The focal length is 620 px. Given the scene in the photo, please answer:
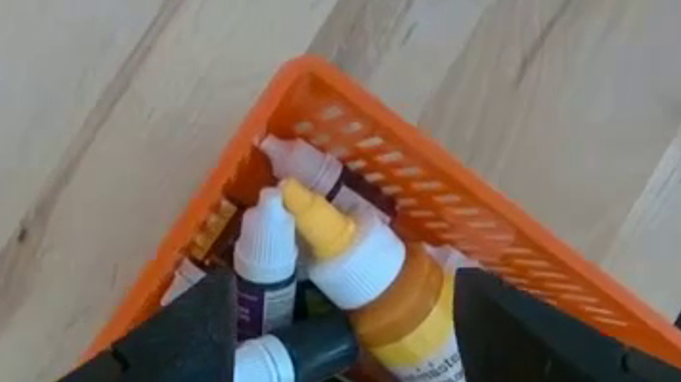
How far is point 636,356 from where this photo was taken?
75 mm

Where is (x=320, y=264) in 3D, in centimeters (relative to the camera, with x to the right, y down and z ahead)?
(-0.6, 2.1, 17.5)

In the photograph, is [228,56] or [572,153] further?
[572,153]

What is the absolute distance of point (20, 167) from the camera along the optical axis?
18.2 cm

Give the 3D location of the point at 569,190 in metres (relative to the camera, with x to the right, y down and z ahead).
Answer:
(0.085, 0.000, 0.240)

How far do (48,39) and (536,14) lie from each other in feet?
0.553

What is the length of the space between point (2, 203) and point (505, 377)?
6.25 inches

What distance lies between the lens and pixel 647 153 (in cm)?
25.0

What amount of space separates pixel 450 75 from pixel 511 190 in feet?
0.158

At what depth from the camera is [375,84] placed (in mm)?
215

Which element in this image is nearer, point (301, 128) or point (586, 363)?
point (586, 363)

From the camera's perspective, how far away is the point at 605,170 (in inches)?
9.63

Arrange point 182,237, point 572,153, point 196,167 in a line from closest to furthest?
point 182,237 < point 196,167 < point 572,153

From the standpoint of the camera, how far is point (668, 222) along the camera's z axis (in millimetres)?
255

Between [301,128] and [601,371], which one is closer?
[601,371]

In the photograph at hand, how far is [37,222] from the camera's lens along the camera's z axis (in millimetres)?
185

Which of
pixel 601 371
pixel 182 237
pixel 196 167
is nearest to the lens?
pixel 601 371

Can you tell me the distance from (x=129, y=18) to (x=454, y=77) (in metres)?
0.113

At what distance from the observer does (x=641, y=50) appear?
0.805 feet

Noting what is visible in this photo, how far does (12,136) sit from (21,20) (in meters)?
0.036

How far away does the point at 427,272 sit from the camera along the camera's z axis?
18.0 centimetres

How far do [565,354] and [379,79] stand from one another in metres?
0.152

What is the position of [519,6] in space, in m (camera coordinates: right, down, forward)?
(0.064, -0.067, 0.228)
